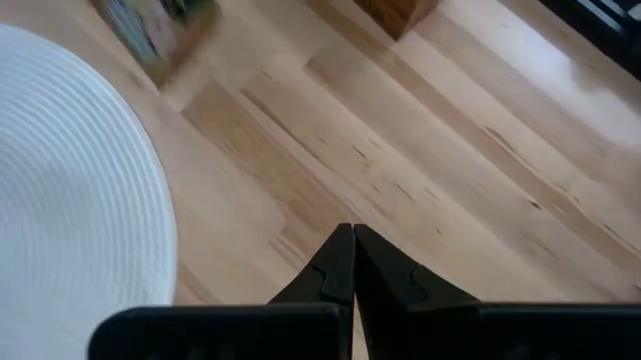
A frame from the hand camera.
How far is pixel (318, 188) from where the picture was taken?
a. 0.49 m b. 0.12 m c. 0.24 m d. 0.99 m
c
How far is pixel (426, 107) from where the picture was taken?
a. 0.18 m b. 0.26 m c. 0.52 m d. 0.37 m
b
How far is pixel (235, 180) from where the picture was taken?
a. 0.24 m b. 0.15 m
a
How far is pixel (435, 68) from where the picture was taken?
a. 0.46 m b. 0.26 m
b
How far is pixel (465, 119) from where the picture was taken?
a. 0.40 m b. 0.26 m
b
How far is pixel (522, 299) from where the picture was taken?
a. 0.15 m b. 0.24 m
b
